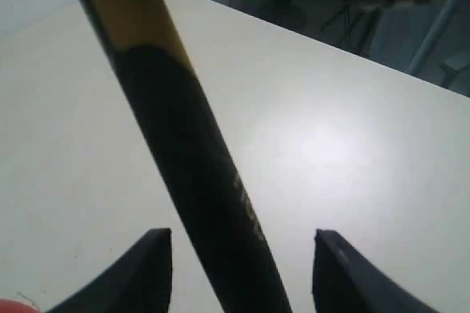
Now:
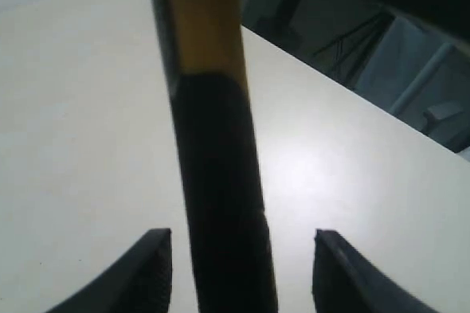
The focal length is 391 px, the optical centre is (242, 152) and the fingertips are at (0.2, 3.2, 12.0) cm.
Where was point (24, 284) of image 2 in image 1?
[60, 275]
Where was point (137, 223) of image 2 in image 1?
[156, 217]
